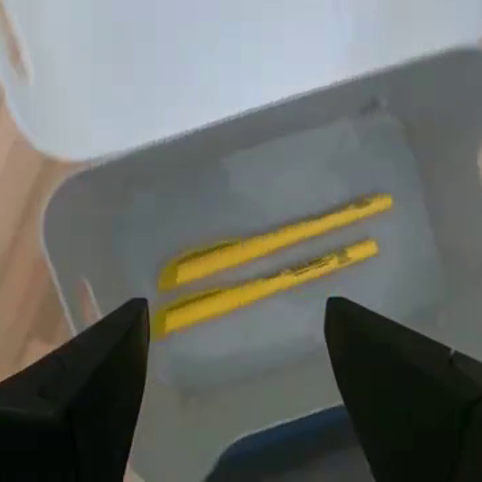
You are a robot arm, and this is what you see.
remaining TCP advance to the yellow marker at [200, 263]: 124 mm
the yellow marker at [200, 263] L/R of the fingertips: Left
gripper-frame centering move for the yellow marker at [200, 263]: Left 12 mm / down 35 mm
